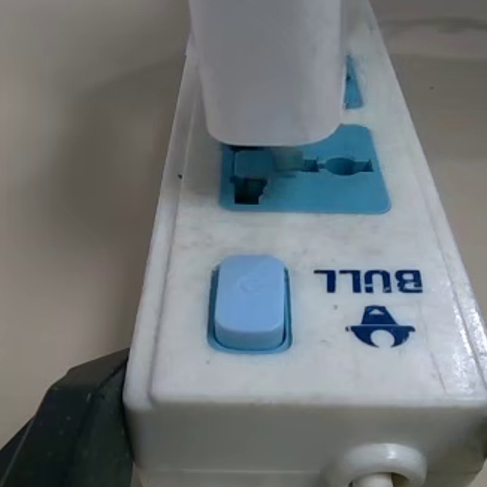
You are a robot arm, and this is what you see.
- How is the blue switch positioned relative to the camera? Give its x, y, z in meters, where the axes are x right, y up, z backward.
= (0.000, 0.004, -0.092)
- Report the vector from the camera to the power strip as three numbers in meters, with axes x right, y up, z backward.
= (0.010, -0.005, -0.088)
